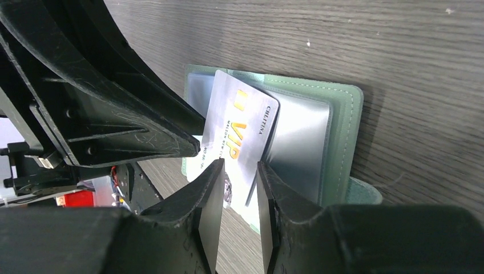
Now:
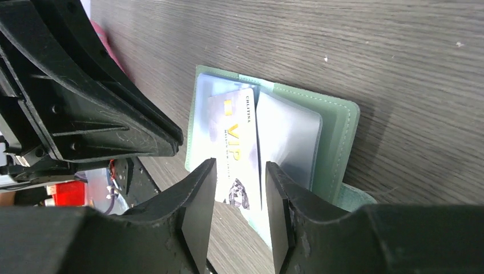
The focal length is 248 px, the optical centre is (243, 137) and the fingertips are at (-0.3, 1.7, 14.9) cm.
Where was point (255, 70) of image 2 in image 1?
[240, 63]
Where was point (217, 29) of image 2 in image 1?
[200, 25]
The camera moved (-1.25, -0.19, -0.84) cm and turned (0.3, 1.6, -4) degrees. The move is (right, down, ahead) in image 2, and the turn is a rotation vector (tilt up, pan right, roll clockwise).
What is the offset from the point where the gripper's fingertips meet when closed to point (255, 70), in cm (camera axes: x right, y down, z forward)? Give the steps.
In image 1: (240, 63)
Lens distortion: small
With the camera's turn undone = (240, 63) rotated by (-0.3, -1.6, 4) degrees = (238, 64)
Parallax in x = 238 − 255 = -17 px
Pixels from centre = 238 − 243 = -5 px
Depth = (focal length × move right − pixels from centre × move ahead) ÷ parallax = (248 × (-1.25) − (-5) × (-0.84)) ÷ (-17) = (-310 − 4.2) ÷ (-17) = -314.2 ÷ (-17) = 18.5 cm
Right of the camera = (x − centre x) × depth ÷ focal length = (255 − 243) × 18.5 ÷ 248 = 0.9 cm
Down from the camera = (y − centre y) × depth ÷ focal length = (70 − 137) × 18.5 ÷ 248 = -5.0 cm
From the fingertips = (right, down, depth) − fingertips = (0.9, -5.0, 18.5) − (-0.3, 1.7, 14.9) = (1.2, -6.7, 3.6) cm
Between the fingers? no
